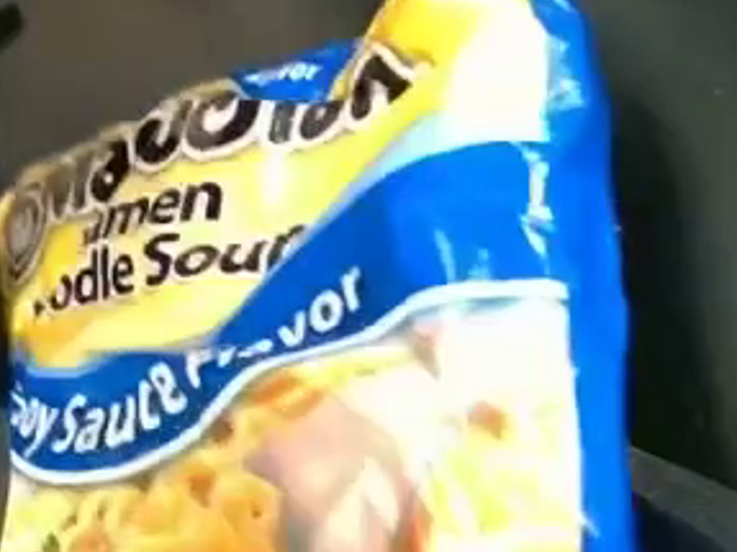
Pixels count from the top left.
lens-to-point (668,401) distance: 113 millimeters
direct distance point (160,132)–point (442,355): 62 millimeters
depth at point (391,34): 101 millimeters
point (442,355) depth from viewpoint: 84 millimeters
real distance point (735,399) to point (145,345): 73 millimeters
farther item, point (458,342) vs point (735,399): point (735,399)
